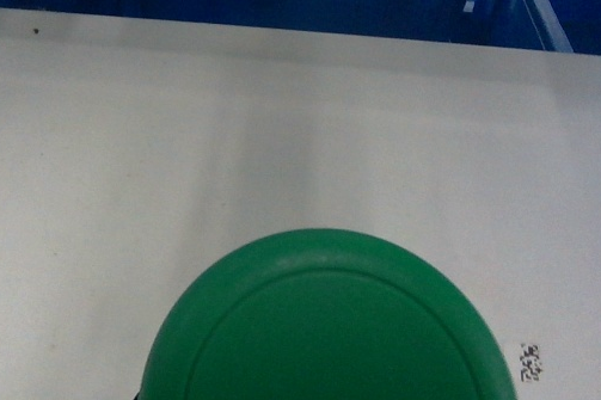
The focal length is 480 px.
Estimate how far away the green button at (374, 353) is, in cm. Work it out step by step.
Physical size ≈ 5.1 cm
Opposite edges: (149, 353), (501, 353)
Size in the image = 501 - 149 = 352 px
Distance = focal length · physical size / size in the image = 480 · 5.1 / 352 = 7.0 cm
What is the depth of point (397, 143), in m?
0.310
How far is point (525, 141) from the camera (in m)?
0.311
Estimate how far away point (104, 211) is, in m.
0.285
